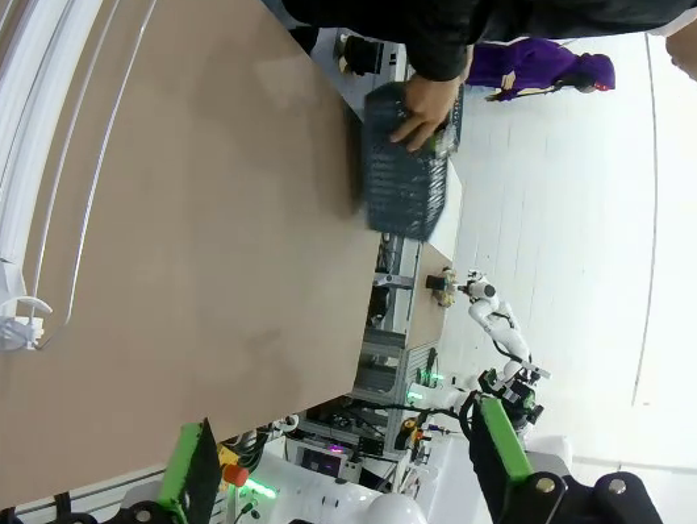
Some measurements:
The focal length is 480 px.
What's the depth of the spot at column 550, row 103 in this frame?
165.5 inches
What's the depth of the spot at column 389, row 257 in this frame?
153.6 inches
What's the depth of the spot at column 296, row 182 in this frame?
28.6 inches
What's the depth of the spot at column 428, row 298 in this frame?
111.2 inches
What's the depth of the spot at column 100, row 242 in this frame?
15.4 inches
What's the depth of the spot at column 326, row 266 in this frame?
34.9 inches
